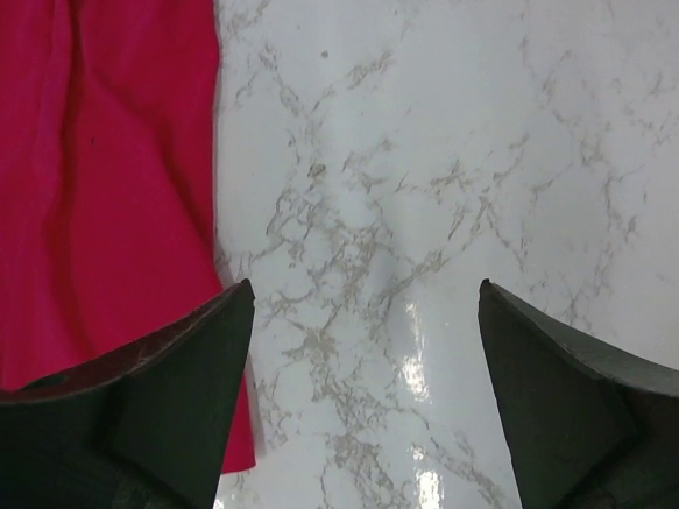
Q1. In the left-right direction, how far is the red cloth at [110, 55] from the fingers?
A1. left: 0.165 metres

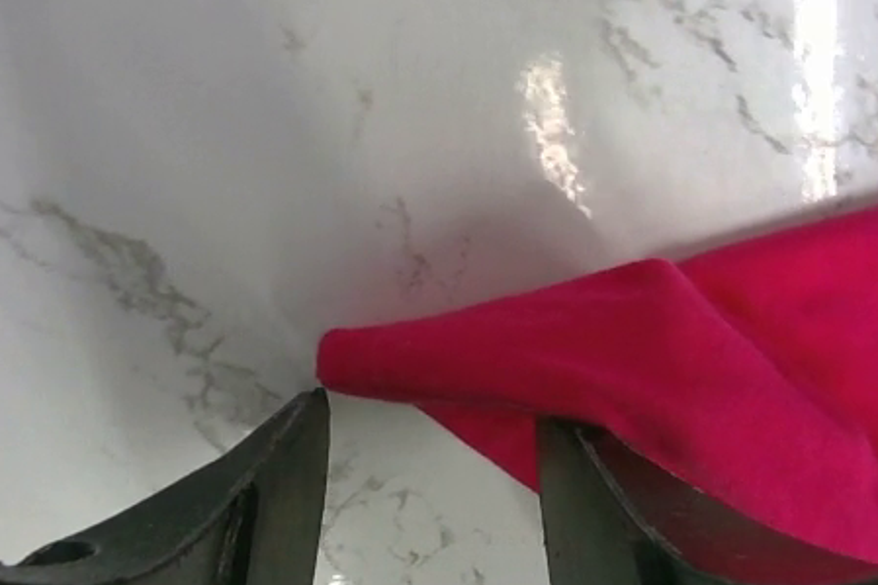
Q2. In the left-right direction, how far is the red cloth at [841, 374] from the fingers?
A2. right: 0.091 metres

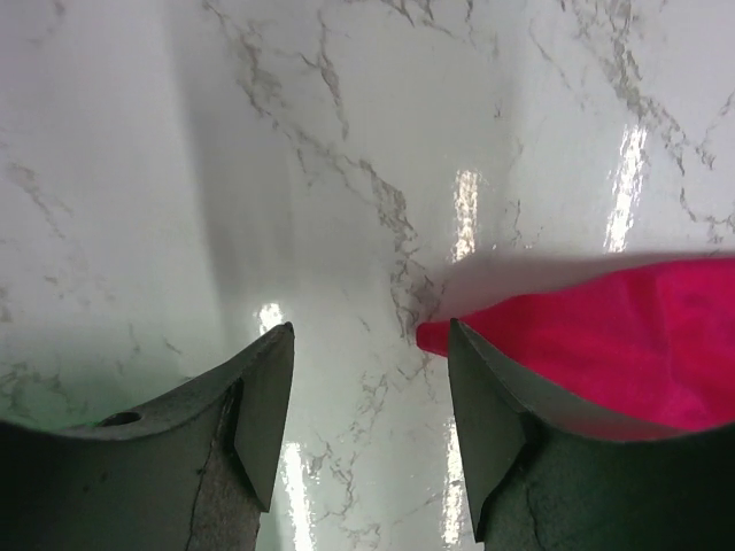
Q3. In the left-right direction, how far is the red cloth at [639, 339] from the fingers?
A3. right: 0.113 metres

